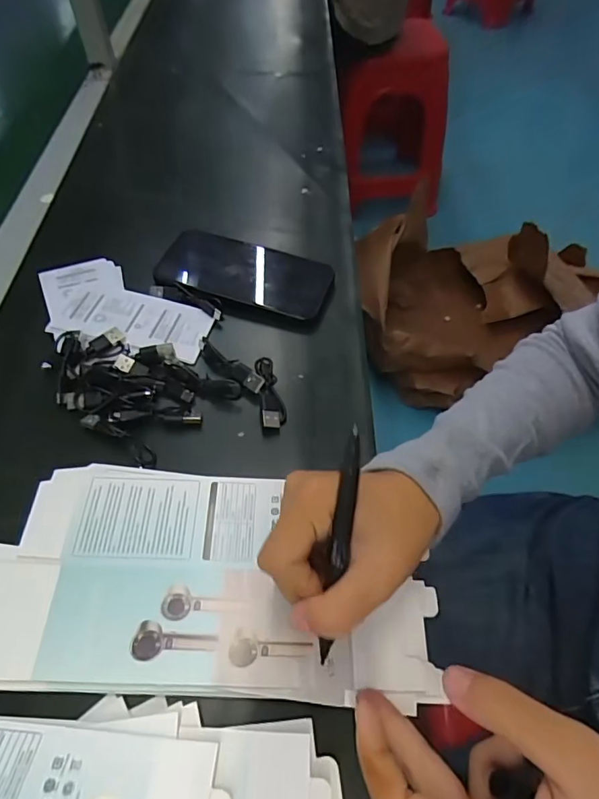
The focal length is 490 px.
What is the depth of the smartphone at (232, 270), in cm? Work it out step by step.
Edge pixels: (164, 254), (328, 297)
Actual span across the view: about 14.9 cm
Span in the image = sqrt((328 - 164)^2 + (297 - 254)^2) = 170 px
Depth = focal length * actual span / span in the image = 490 * 14.9 / 170 = 42.9 cm
